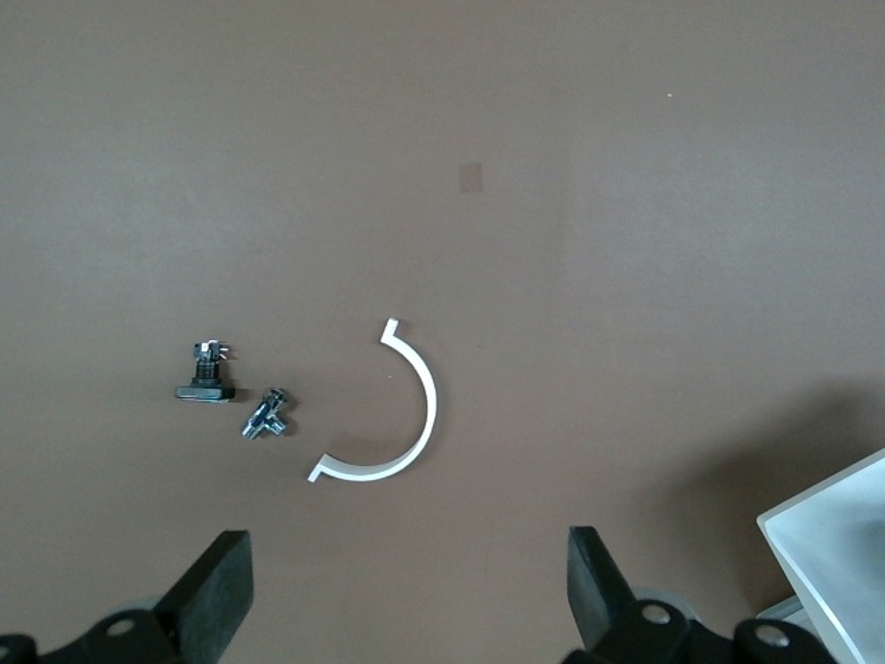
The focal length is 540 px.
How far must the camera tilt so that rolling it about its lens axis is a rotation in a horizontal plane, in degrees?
6
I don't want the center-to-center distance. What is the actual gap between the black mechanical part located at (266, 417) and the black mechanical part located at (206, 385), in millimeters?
27
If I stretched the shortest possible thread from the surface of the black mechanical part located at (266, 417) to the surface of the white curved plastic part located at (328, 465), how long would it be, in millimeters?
48
